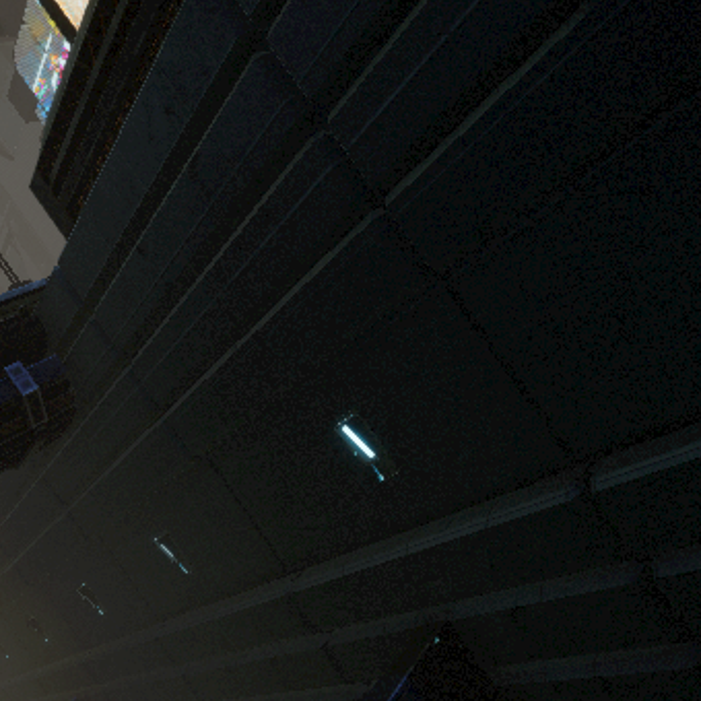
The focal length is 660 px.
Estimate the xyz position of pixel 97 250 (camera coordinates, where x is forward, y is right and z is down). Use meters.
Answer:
(9.71, -3.37, -1.44)

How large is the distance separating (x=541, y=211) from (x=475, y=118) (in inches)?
36.2

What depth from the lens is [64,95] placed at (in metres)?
9.37

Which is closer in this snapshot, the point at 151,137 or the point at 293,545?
the point at 151,137

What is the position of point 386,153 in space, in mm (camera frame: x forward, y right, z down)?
(5629, 323, -1730)

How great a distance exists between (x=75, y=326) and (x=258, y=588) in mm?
5234

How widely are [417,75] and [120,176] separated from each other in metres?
4.77

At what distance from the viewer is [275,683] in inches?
491

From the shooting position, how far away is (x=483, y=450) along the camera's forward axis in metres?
6.84

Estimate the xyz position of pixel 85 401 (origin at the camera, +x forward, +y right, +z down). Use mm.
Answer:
(12357, -4347, 749)

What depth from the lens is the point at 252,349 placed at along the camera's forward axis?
835 centimetres

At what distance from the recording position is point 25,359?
12087mm

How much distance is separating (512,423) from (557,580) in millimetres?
1836

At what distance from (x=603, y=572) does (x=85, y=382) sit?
8.87m

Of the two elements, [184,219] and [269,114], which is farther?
[184,219]

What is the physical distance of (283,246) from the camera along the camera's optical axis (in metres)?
7.10

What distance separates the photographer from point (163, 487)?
40.6 ft

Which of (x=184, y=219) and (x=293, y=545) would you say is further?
(x=293, y=545)

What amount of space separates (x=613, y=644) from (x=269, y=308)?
5171 millimetres

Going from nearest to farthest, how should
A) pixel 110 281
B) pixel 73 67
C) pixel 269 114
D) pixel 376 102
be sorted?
pixel 376 102 < pixel 269 114 < pixel 73 67 < pixel 110 281

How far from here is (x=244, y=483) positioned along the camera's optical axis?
34.3 ft

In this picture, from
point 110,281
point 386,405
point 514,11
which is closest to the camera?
point 514,11

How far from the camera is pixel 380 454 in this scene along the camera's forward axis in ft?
25.9
